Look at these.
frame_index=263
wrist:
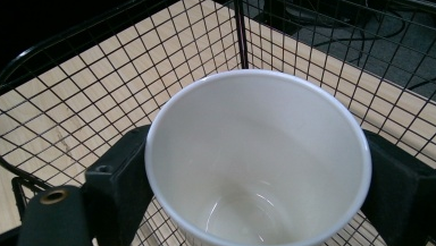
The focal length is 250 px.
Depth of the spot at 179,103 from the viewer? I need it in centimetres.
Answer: about 8.4 centimeters
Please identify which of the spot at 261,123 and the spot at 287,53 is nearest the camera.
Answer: the spot at 261,123
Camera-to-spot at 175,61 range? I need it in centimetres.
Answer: about 37.7 centimeters
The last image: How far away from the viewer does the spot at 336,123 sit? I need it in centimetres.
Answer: about 8.0 centimeters
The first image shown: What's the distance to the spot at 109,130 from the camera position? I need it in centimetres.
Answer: about 31.4 centimeters
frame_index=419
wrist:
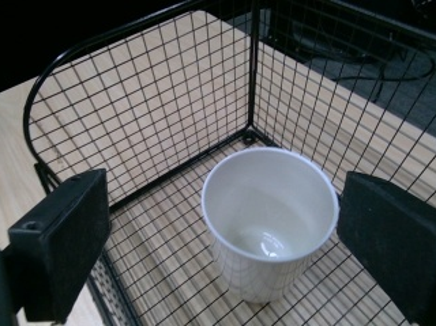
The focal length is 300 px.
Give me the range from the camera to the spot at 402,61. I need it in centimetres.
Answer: about 142.7 centimeters
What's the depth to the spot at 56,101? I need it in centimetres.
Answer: about 40.1 centimeters
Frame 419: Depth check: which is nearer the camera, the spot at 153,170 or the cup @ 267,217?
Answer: the cup @ 267,217
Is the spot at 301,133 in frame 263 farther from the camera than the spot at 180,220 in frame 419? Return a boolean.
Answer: false
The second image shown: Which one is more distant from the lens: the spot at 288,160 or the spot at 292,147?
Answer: the spot at 292,147
